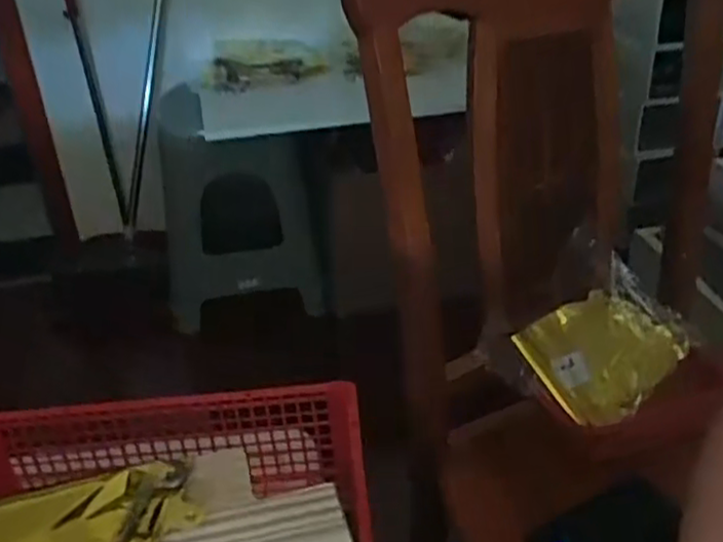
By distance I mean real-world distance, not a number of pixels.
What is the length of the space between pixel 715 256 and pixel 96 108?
150.2cm

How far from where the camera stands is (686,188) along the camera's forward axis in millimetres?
1156

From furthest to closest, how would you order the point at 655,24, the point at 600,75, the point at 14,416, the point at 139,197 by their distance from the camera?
1. the point at 655,24
2. the point at 139,197
3. the point at 600,75
4. the point at 14,416

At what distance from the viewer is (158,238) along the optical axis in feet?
7.46

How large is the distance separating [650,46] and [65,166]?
184.4 centimetres

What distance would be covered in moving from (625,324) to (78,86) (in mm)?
1503

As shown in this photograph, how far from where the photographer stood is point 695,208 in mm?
1187

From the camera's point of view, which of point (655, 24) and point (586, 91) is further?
point (655, 24)

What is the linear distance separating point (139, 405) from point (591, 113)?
763mm

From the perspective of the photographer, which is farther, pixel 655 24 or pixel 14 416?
pixel 655 24

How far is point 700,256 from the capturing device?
48.32 inches

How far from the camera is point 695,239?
1.21m

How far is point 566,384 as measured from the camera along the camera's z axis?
939 millimetres

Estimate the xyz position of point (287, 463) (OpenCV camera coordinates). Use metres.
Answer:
(-0.093, 0.241, 0.941)

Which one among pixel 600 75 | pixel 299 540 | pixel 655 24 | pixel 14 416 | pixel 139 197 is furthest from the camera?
pixel 655 24

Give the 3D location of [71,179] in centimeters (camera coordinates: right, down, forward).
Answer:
(-83.5, -26.4, 215.8)

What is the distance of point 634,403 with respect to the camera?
3.107 feet

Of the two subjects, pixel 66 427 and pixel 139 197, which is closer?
pixel 66 427

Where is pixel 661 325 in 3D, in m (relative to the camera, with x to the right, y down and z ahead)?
(0.390, 0.071, 0.985)

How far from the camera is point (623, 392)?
95.1 cm

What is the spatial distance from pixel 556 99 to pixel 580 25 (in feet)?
0.55

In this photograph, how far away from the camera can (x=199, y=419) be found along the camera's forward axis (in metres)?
0.89

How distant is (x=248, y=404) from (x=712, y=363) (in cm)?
59.2
